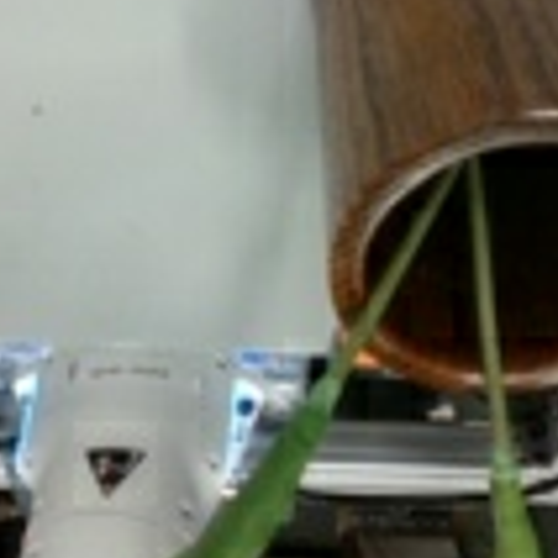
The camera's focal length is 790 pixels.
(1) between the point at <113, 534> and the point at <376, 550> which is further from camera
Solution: the point at <376, 550>
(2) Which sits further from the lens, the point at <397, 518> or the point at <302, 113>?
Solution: the point at <397, 518>
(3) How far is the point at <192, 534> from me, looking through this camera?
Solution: 49.7 centimetres
